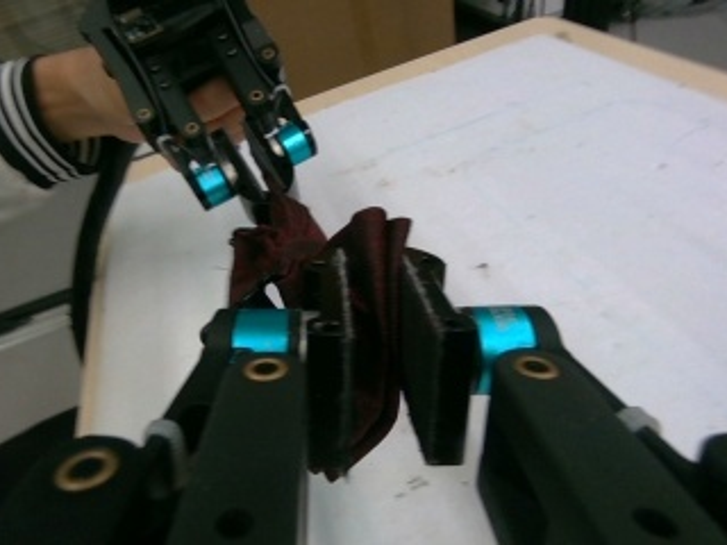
Q: Compute the depth of the spot at (32, 291) in camera coordinates. In inches, please.
A: 60.8 in
Q: What depth does the camera see the spot at (587, 521) at (inches)?
A: 1.8 in
Q: At what distance from the camera does the spot at (473, 205) appear (inches)?
A: 14.6 in
Q: Distance of the spot at (619, 94) relative to the spot at (3, 264) (inches)?
A: 78.6 in
Q: Please report how much more distance separates the camera from the spot at (453, 66) than from the spot at (619, 94). In inches, please.
A: 4.3 in
Q: How much is the distance from the spot at (587, 521) to the spot at (378, 328) (inches)?
A: 2.1 in
Q: the camera and the spot at (378, 328) less than 1.7 in apart? Answer yes or no.
A: No
Q: In this picture, how far from the camera is the spot at (3, 264) (inches)?
A: 66.9 in
